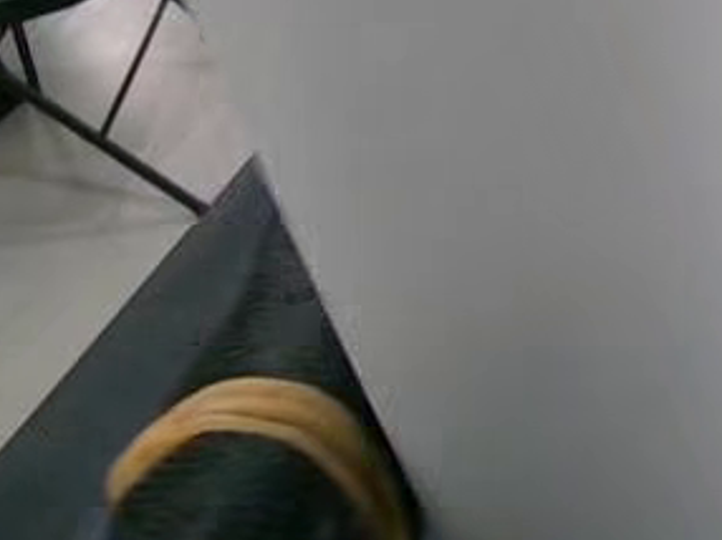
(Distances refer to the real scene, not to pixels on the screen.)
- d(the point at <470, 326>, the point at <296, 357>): 0.6 inches.
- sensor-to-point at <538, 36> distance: 2.1 inches.
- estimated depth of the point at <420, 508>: 2.7 inches.
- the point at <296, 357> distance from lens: 2.6 inches.
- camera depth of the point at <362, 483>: 2.5 inches.
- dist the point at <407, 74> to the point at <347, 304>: 0.5 inches.
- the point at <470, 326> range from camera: 2.2 inches.
